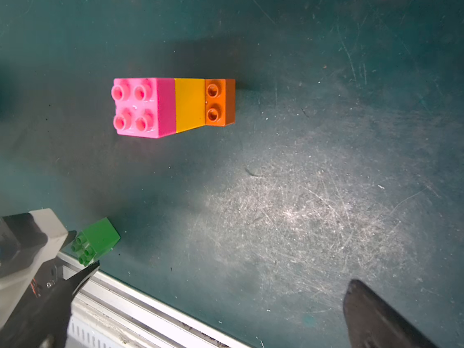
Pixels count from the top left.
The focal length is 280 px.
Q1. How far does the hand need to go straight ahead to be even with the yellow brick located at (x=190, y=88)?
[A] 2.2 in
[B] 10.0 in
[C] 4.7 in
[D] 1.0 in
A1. [C] 4.7 in

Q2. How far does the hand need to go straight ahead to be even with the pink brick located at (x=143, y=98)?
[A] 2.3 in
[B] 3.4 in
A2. [B] 3.4 in

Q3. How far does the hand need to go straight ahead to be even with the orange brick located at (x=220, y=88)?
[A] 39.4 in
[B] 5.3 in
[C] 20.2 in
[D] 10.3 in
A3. [B] 5.3 in

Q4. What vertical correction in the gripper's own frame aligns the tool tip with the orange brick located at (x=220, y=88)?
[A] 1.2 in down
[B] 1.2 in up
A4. [B] 1.2 in up

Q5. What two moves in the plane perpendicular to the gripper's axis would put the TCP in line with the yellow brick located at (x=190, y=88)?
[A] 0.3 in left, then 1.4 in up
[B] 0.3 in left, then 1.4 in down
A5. [A] 0.3 in left, then 1.4 in up

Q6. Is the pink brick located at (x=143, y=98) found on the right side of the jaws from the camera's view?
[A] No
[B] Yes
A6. [A] No

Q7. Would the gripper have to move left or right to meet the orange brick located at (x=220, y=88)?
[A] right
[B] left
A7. [A] right

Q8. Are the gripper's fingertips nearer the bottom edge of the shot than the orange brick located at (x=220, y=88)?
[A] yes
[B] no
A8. [A] yes

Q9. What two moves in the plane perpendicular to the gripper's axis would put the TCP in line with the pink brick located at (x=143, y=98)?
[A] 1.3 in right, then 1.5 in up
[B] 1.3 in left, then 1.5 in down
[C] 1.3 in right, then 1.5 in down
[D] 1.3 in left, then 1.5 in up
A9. [D] 1.3 in left, then 1.5 in up

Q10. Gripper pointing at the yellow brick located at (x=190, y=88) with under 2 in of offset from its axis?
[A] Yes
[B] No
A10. [A] Yes

